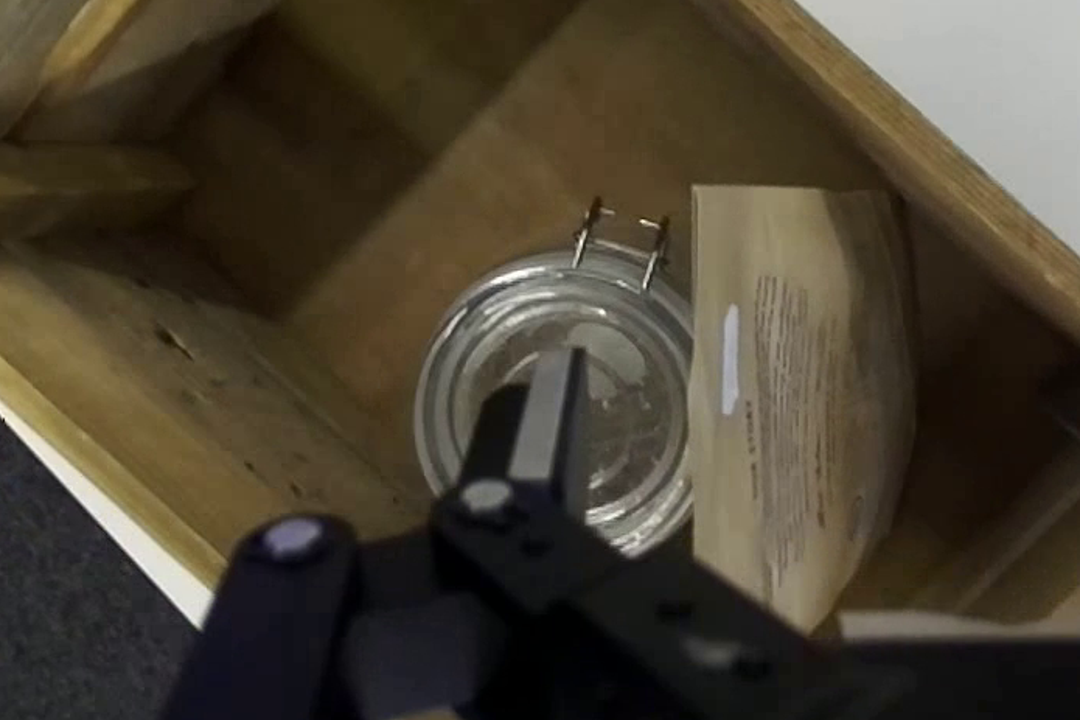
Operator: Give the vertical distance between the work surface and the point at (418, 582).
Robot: about 30.1 centimeters
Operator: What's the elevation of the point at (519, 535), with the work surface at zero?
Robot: about 30.1 centimeters
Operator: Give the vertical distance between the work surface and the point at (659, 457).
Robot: about 10.1 centimeters
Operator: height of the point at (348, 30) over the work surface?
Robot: about 0.0 centimeters
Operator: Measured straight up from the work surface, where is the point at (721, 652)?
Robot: about 32.2 centimeters
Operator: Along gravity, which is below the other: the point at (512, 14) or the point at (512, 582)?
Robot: the point at (512, 14)
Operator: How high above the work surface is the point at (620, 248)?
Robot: about 9.0 centimeters
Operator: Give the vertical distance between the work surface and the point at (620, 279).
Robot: about 9.8 centimeters
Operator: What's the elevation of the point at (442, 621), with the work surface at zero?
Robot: about 30.4 centimeters
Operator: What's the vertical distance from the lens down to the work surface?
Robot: about 40.6 centimeters
